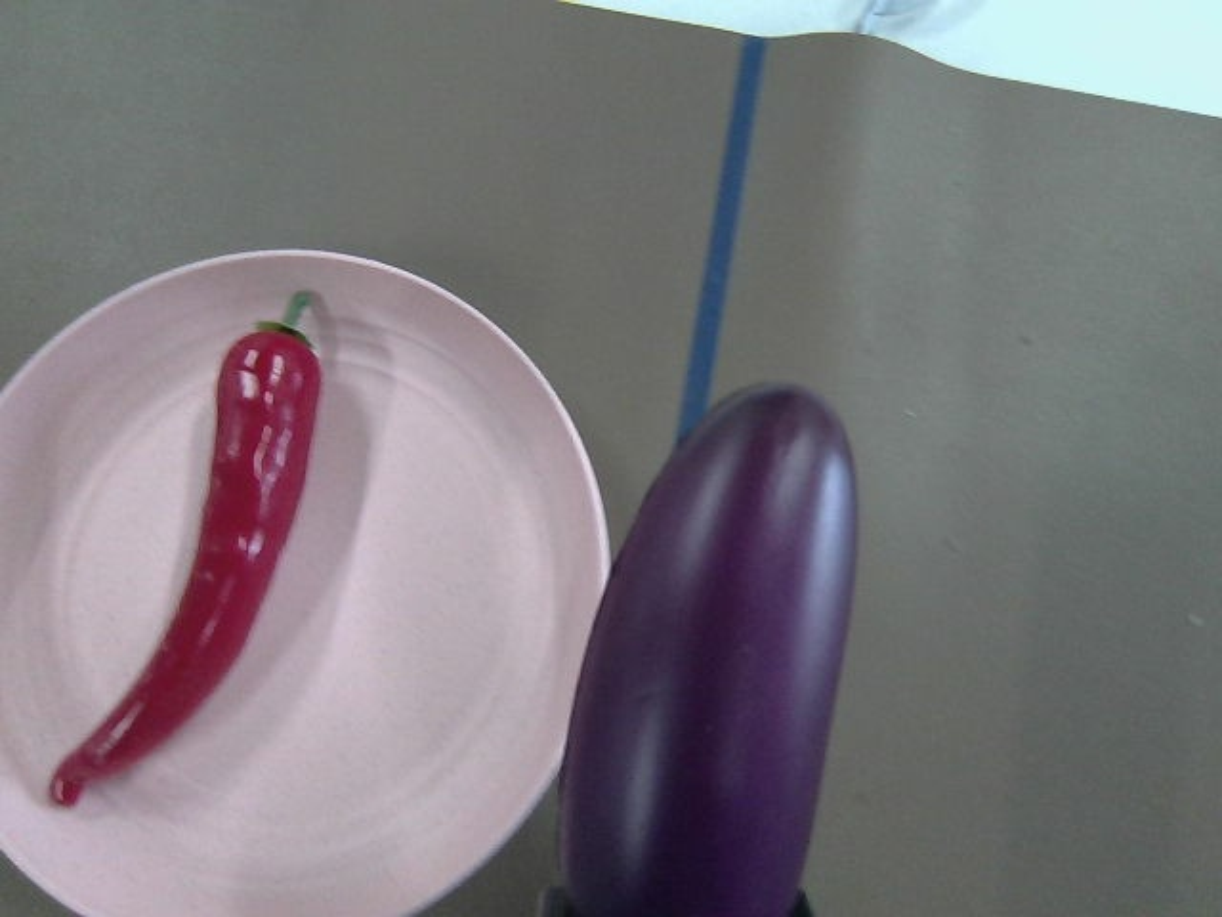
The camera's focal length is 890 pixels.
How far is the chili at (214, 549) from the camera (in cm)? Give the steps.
Actual size ≈ 17.6 cm
Endpoints: (123, 773), (317, 297)
Apparent size = √((317 − 123)² + (773 − 297)²) = 514 px
Depth = focal length × actual size ÷ apparent size = 890 × 17.6 ÷ 514 = 30.5 cm
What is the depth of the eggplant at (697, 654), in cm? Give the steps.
Actual size ≈ 3.7 cm
Endpoints: (591, 640), (839, 673)
Apparent size = √((839 − 591)² + (673 − 640)²) = 250 px
Depth = focal length × actual size ÷ apparent size = 890 × 3.7 ÷ 250 = 13.2 cm
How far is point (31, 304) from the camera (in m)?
0.351
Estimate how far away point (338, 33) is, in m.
0.381
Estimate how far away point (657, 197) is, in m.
0.358
